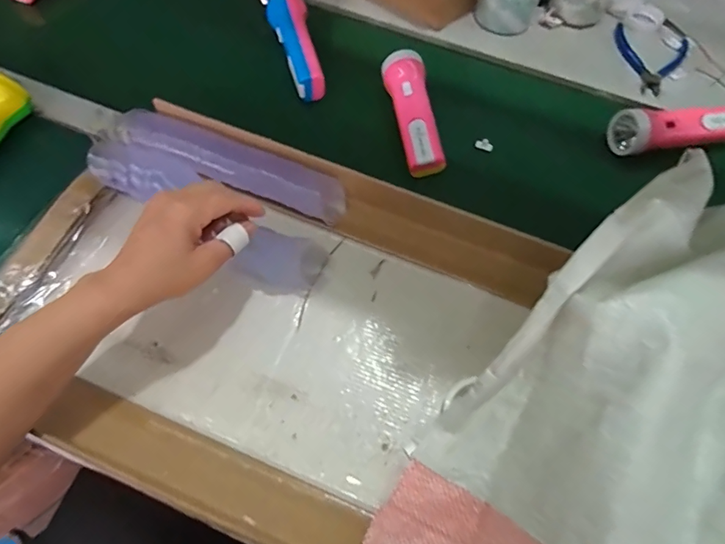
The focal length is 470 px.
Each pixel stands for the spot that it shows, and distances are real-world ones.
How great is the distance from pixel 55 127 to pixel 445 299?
514 mm

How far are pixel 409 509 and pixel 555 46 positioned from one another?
67.2 cm

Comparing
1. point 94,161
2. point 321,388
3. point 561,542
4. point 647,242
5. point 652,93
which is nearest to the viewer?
point 561,542

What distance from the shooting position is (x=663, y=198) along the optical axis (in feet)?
1.073

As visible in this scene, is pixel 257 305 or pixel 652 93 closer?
pixel 257 305

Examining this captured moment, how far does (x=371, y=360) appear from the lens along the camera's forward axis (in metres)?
0.439

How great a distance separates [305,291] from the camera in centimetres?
47.0

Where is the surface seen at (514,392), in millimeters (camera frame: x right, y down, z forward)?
(115, 91, 353)

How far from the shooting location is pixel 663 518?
282mm

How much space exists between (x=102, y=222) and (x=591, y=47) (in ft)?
2.308

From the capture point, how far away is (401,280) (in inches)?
18.88

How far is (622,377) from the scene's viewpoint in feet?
0.959

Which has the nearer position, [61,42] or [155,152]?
[155,152]

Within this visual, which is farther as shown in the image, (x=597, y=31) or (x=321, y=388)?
(x=597, y=31)

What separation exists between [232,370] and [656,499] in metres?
0.338

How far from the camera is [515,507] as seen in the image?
12.50 inches

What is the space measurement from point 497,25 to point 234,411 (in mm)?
624

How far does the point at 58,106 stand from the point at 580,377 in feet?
2.109

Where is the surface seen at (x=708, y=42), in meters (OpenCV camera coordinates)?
(0.529, -0.351, 0.717)

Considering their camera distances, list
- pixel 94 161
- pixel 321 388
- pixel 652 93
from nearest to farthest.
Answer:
pixel 321 388
pixel 94 161
pixel 652 93

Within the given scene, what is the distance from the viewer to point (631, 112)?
56.3 cm

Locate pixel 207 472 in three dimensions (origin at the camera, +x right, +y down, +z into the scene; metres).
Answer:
(-0.130, 0.168, 0.392)

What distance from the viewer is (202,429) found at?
0.412 m
